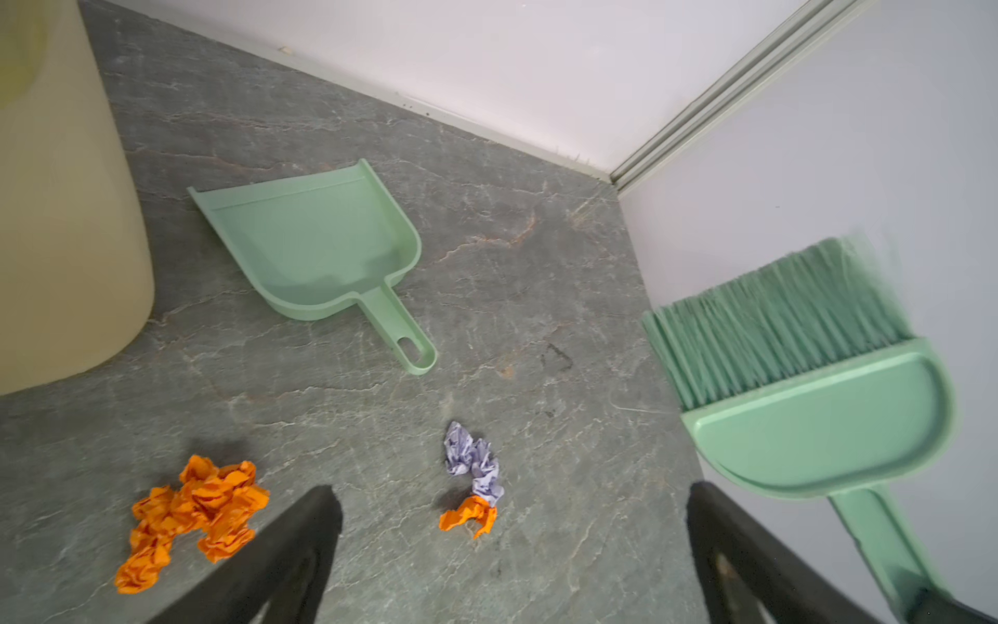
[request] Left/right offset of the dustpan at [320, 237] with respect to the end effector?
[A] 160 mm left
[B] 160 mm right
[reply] A
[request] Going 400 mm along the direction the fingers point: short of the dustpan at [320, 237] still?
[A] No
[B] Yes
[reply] A
